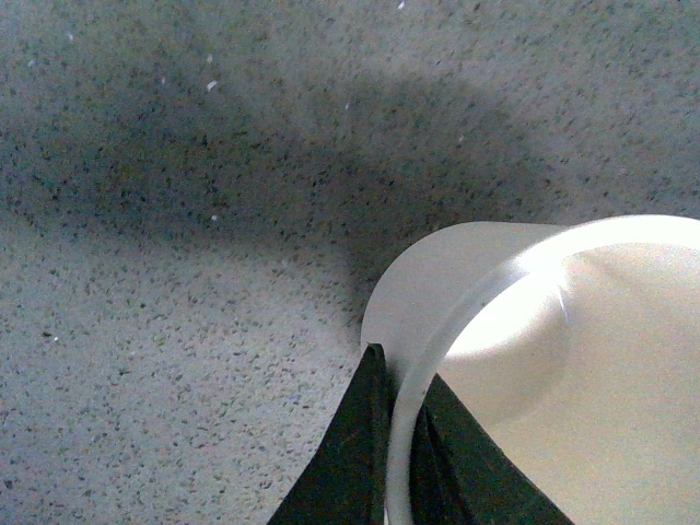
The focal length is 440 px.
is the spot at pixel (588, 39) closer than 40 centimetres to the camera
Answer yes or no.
yes
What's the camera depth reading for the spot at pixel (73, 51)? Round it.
Estimated at 18 centimetres.
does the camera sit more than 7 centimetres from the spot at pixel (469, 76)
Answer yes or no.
yes
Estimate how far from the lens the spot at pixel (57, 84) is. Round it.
Estimated at 18 centimetres.
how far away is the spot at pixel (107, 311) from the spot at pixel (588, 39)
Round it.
The distance is about 23 centimetres.
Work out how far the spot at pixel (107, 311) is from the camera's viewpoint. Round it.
Depth: 18 centimetres.
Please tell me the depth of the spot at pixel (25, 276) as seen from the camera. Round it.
Roughly 18 centimetres from the viewpoint.
